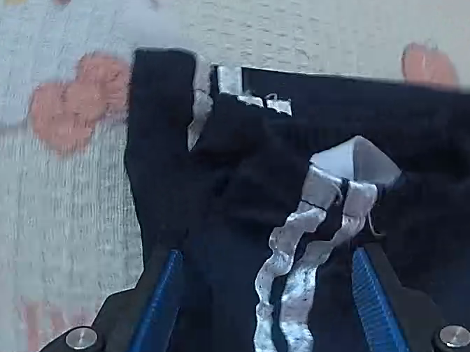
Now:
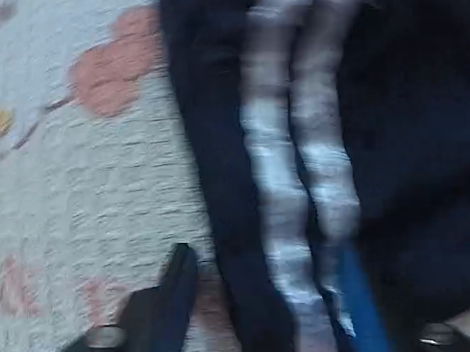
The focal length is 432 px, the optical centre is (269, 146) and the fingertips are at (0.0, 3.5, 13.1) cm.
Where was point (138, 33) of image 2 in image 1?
[99, 78]
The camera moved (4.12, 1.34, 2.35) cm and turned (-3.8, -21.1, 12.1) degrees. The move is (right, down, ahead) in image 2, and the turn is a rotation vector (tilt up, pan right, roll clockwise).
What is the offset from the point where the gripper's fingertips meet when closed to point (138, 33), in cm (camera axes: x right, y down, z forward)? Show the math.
In image 1: (99, 78)
Lens distortion: noticeable, but triangulation still works here
Corrected for the turn = (99, 78) rotated by (3.8, 21.1, -12.1) degrees = (252, 73)
Disparity in x = 252 - 138 = 114 px
Pixels from centre = 252 - 269 = -17 px
Depth = (focal length * move right - pixels from centre * move ahead) / disparity = (432 * 4.12 - (-17) * 2.35) / 114 = (1779.84 - (-39.95)) / 114 = 1819.79 / 114 = 16.0 cm
Right of the camera ≈ -5.2 cm
Down from the camera ≈ -4.4 cm
From the fingertips = (right, down, depth) - fingertips = (-5.2, -4.4, 16.0) - (0.0, 3.5, 13.1) = (-5.2, -7.9, 2.9) cm
Between the fingers? no
